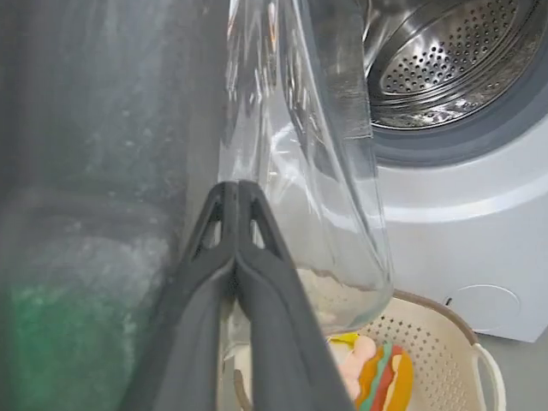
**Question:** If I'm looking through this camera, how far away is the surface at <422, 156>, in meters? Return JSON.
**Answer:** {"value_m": 0.562}

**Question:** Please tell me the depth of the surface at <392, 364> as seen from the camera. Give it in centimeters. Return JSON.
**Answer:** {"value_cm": 58.8}

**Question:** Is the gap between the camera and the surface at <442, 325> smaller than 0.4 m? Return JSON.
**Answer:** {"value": false}

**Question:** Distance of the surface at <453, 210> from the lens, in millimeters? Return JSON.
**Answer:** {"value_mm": 593}

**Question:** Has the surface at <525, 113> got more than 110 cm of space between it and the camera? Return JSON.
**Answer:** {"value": false}

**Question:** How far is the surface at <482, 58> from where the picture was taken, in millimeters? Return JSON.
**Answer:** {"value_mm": 754}

